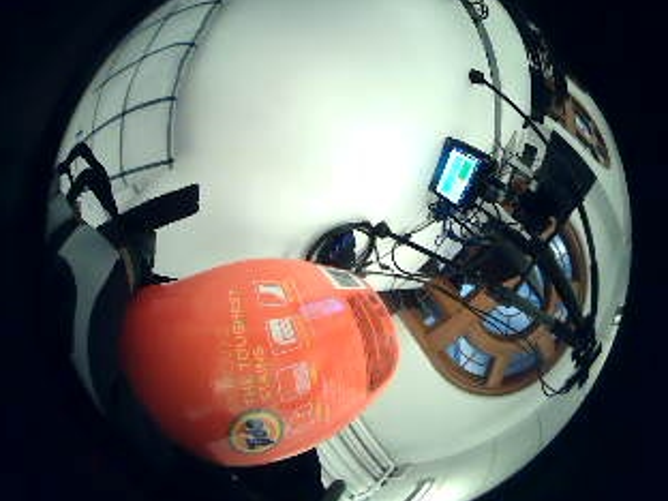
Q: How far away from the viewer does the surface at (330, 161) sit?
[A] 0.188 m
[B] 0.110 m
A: A
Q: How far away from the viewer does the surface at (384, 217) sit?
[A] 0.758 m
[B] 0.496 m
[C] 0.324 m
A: C
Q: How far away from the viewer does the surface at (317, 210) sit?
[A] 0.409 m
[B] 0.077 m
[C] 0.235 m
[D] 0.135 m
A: C
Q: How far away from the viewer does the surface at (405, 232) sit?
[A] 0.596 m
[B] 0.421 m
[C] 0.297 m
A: B
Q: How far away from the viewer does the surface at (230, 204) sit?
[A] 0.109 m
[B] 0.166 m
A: B
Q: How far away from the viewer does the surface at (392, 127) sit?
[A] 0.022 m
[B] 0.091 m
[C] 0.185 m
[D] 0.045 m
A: C
